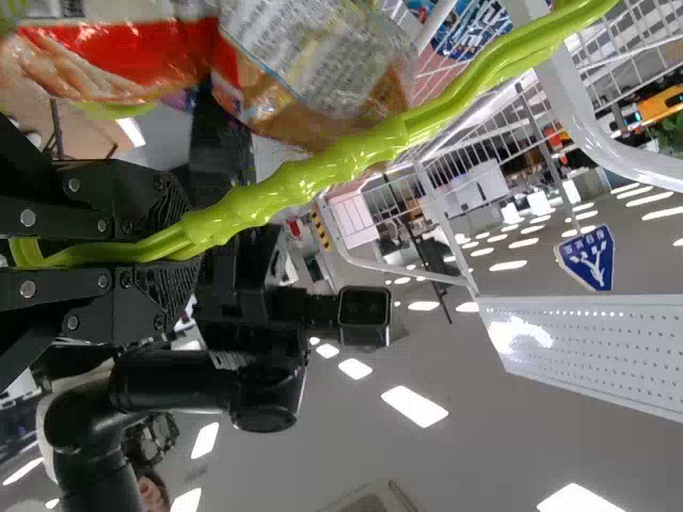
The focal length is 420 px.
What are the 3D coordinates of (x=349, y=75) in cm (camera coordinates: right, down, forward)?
(0.4, -7.8, 18.4)

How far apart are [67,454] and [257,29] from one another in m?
0.546

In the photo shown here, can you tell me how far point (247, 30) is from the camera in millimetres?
177

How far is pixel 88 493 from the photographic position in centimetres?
50.5

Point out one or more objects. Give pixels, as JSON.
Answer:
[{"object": "green handle", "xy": [343, 165]}]

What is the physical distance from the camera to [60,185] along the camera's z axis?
0.128 meters

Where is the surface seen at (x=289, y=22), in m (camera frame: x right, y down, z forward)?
(-0.021, -0.096, 0.175)

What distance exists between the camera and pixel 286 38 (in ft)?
0.580

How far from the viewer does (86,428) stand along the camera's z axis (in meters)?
0.489

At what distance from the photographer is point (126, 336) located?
14.2 cm

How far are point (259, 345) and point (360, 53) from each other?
0.232 metres

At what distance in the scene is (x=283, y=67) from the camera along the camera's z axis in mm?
181

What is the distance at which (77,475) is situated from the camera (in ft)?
1.642

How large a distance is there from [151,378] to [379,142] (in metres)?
0.427
